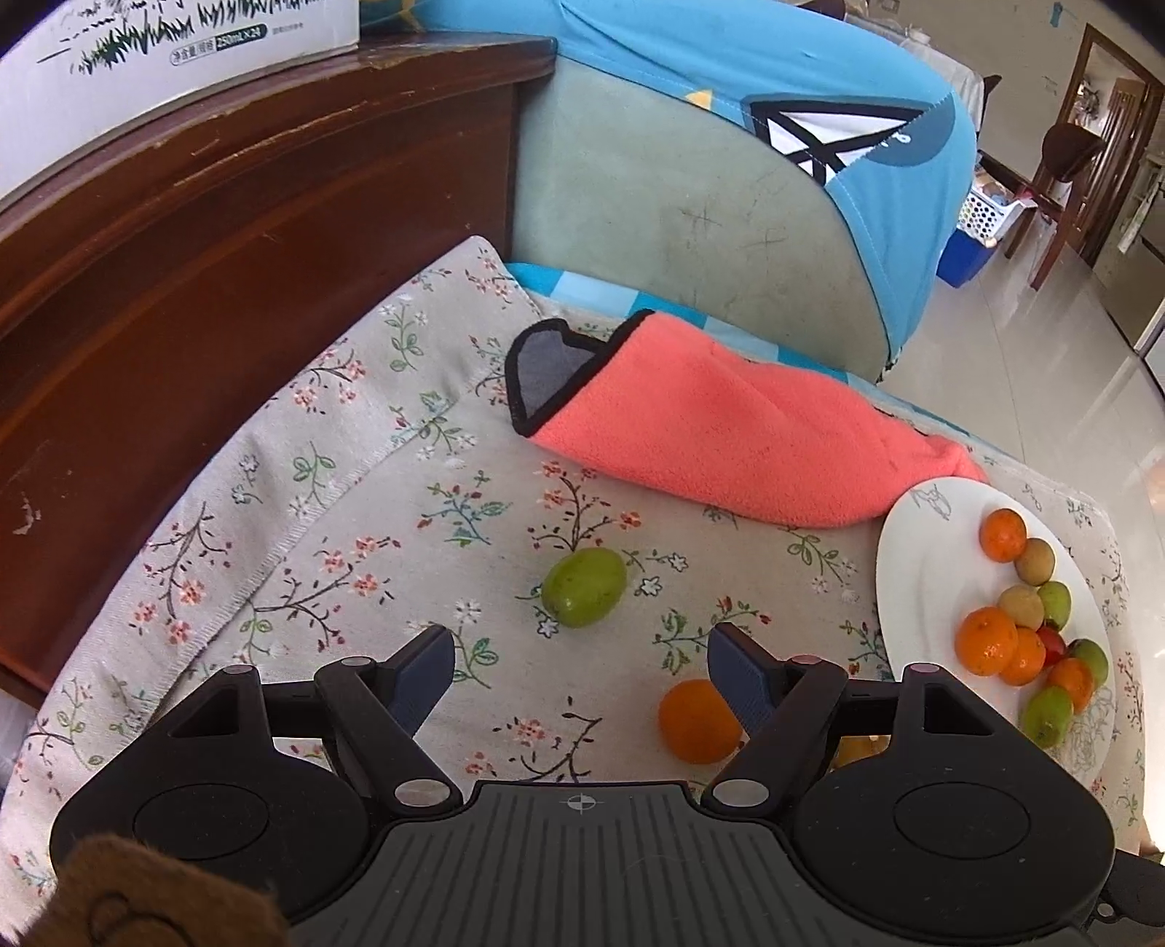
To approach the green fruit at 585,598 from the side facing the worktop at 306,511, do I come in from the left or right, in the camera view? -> left
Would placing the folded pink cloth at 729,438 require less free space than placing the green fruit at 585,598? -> no
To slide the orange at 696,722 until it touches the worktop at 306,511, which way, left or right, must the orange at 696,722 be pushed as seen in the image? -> left
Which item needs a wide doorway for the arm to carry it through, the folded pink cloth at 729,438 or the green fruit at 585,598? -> the folded pink cloth
